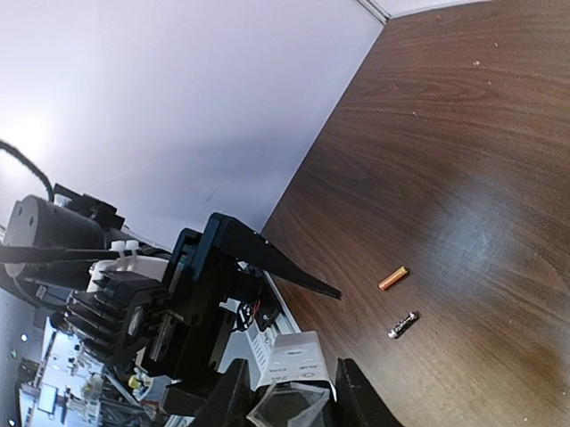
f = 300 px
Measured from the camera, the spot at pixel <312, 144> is 720 mm away.
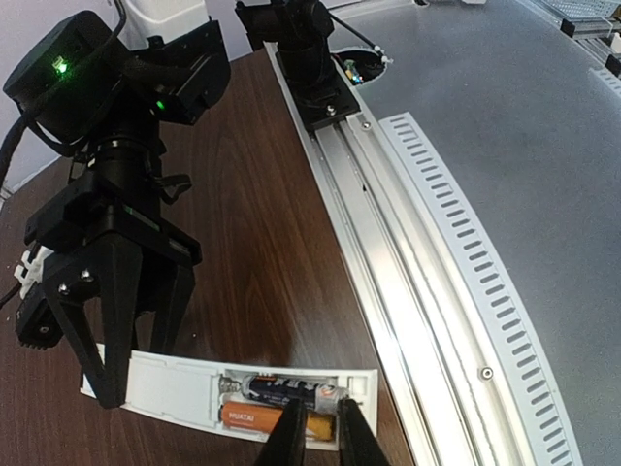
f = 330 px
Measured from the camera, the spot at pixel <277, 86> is 420 mm away.
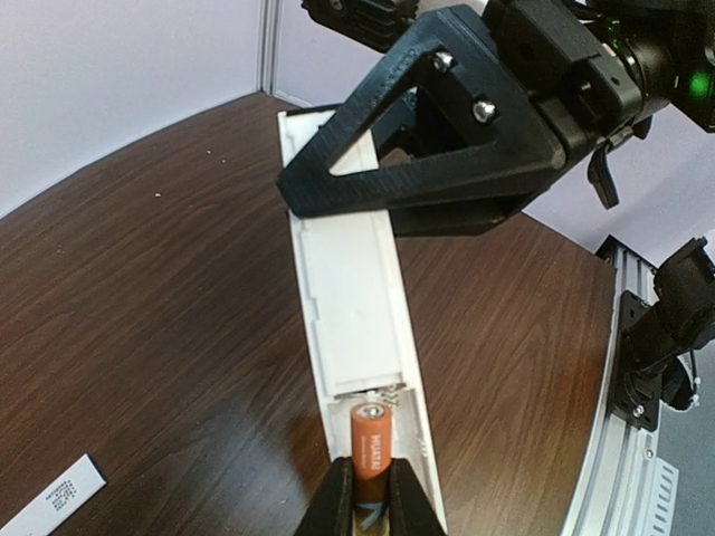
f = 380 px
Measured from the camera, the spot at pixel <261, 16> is 584 mm away.
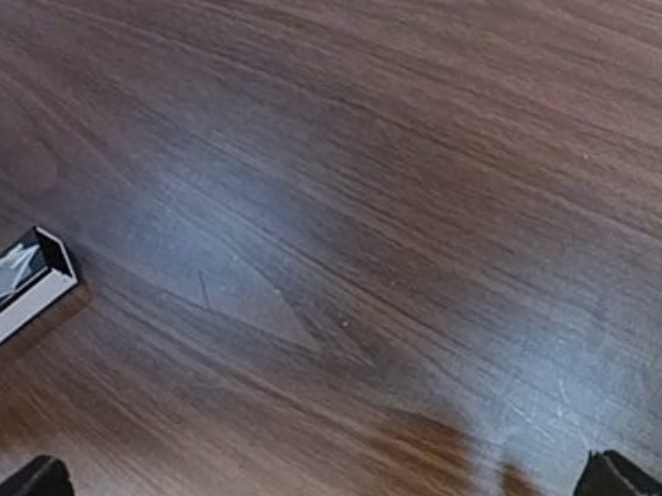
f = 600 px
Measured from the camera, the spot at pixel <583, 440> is 206 mm away.
